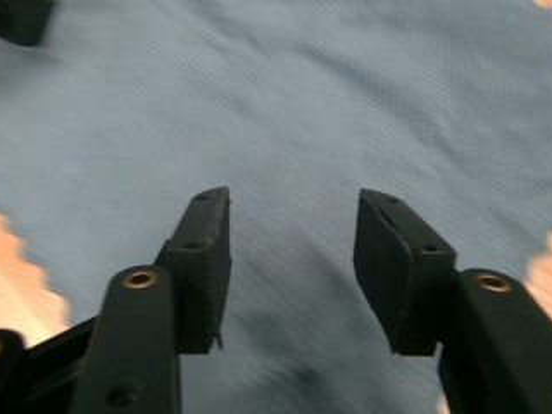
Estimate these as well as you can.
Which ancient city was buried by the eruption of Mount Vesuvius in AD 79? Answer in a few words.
Pompeii
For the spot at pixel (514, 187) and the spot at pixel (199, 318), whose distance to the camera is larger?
spot at pixel (514, 187)
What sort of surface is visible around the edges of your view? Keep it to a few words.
A light, wood-coloured surface
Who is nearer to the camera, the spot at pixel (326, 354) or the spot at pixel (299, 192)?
spot at pixel (326, 354)
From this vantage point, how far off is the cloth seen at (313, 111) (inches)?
5.9
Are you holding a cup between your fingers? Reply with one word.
No
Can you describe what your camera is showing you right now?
My two black gripper fingers are open over a grey-blue cloth with a fine texture and a jagged edge. The cloth lies on a light, wood-coloured surface that shows at the sides, and part of a dark object is visible in the top left corner. There is nothing between my fingers except the cloth below.
